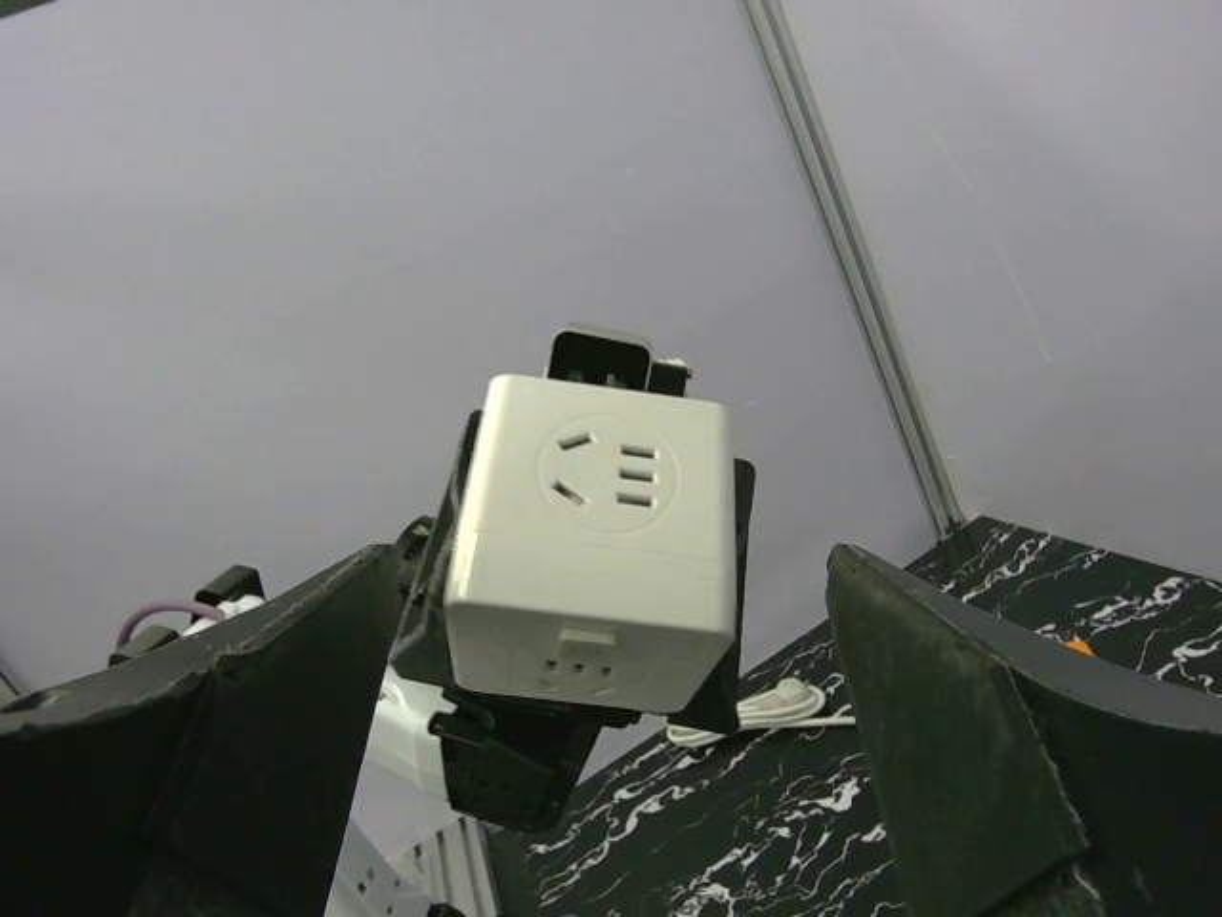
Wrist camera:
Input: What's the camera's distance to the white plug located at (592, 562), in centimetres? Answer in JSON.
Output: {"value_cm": 15}
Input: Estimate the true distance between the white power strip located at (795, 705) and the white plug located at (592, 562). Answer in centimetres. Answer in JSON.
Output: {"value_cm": 70}
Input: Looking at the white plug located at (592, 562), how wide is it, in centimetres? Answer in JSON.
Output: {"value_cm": 6}
